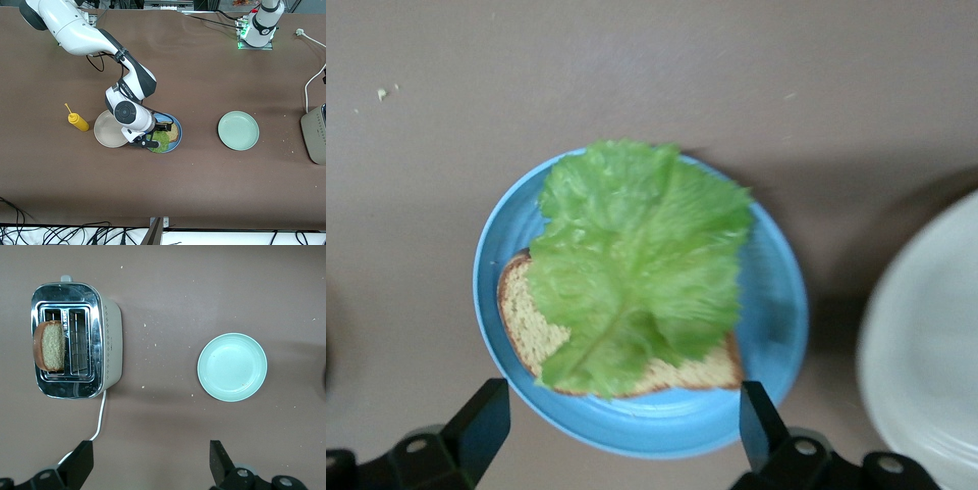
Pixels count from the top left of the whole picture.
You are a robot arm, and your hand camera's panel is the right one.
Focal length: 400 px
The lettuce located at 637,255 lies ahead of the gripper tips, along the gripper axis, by 1.5 inches.
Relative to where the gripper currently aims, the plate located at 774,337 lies 3.0 inches right and 0.2 inches up.
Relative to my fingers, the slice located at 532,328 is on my left.
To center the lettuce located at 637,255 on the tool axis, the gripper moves 0.1 inches right and 2.0 inches up.
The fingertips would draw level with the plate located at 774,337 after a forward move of 2.0 inches.
